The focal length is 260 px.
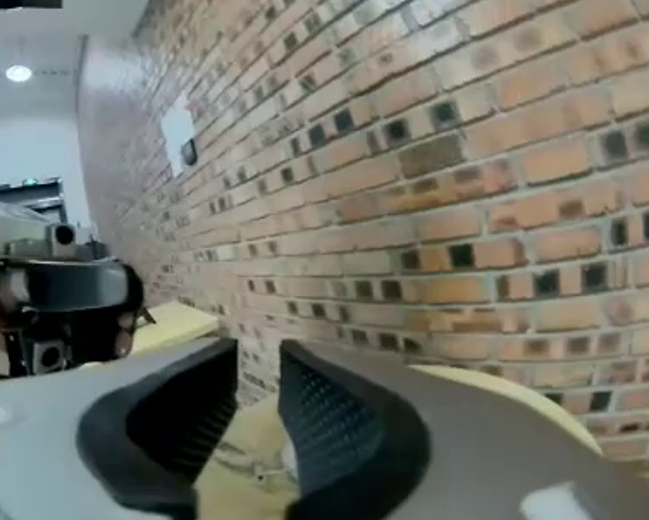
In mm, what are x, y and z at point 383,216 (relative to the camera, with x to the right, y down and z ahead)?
(122, -87, 538)

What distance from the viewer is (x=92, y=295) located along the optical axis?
0.373 feet

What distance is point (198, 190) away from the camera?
92.2 centimetres

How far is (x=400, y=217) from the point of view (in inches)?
20.39

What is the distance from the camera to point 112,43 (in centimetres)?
119.6

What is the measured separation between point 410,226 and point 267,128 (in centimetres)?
44.6

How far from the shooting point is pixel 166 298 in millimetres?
1527

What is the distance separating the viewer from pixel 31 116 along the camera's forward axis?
2.403 m

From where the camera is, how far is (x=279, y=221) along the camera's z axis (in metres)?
0.712

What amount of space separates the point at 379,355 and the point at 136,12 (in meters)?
1.998

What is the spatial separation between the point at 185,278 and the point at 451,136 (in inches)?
50.53

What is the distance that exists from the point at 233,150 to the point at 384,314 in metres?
0.643

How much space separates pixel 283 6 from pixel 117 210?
2345 millimetres

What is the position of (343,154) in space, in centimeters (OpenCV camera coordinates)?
(4.7, -22.6, 53.9)

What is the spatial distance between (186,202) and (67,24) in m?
1.398

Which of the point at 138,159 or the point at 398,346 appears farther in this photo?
the point at 138,159

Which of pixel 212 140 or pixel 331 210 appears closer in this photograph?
pixel 331 210

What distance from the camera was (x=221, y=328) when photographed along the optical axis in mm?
1110

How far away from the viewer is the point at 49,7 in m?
0.456

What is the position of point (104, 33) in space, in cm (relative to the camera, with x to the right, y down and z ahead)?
(-128.3, -137.0, 83.3)

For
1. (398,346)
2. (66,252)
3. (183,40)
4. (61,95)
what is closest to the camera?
(66,252)

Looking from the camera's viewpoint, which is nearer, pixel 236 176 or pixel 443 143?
pixel 443 143

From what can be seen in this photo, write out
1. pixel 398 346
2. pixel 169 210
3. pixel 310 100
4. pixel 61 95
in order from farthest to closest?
pixel 61 95, pixel 169 210, pixel 398 346, pixel 310 100
